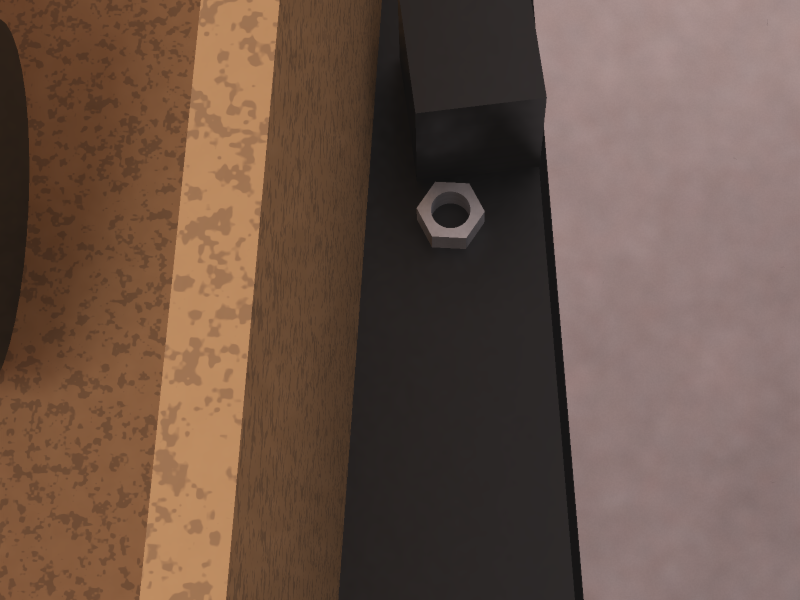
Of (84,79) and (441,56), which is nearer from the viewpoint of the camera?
(441,56)

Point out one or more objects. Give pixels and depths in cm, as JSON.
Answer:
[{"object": "nut", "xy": [452, 196], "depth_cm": 50.4}]

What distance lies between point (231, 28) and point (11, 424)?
227 millimetres

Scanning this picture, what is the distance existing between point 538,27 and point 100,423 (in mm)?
770

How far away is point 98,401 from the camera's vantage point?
490mm

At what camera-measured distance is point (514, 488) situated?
1.592ft

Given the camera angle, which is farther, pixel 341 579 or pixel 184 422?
pixel 341 579

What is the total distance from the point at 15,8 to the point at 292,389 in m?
0.22

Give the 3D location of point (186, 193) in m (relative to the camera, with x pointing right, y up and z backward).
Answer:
(-0.025, 0.013, -0.271)

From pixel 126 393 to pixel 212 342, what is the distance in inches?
9.03

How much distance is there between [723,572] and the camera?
1.12 metres

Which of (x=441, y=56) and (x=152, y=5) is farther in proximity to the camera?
(x=152, y=5)

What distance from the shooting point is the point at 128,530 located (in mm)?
480

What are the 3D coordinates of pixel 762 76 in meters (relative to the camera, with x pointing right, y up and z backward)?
(0.191, 0.118, -1.215)

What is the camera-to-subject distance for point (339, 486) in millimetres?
460

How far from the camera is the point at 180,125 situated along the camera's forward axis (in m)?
0.51

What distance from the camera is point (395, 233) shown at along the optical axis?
50.5 centimetres

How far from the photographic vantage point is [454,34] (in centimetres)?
48.2
